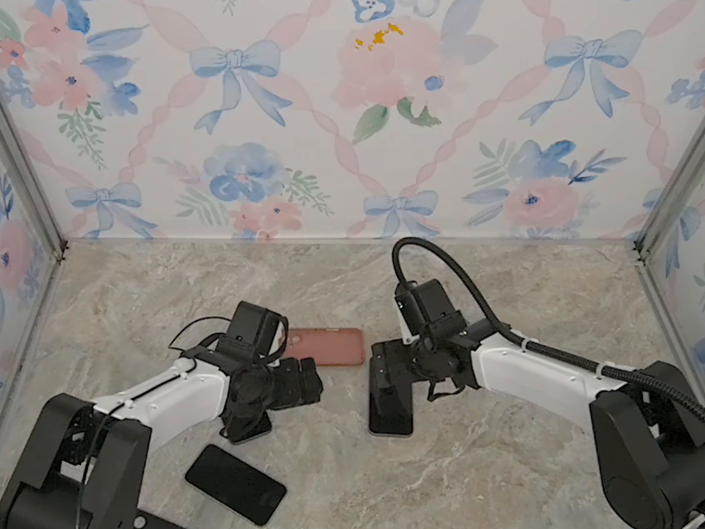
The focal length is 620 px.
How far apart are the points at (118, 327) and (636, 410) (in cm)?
85.7
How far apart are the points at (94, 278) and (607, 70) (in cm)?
96.7
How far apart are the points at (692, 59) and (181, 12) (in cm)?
79.6
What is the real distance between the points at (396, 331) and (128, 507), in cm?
69.6
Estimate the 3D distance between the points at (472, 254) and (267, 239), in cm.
41.2
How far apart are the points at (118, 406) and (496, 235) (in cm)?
93.6
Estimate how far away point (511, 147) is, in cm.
110.8
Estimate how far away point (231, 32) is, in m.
0.941
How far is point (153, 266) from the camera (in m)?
1.202
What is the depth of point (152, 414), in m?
0.544
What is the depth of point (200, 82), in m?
1.008
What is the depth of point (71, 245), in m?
1.243
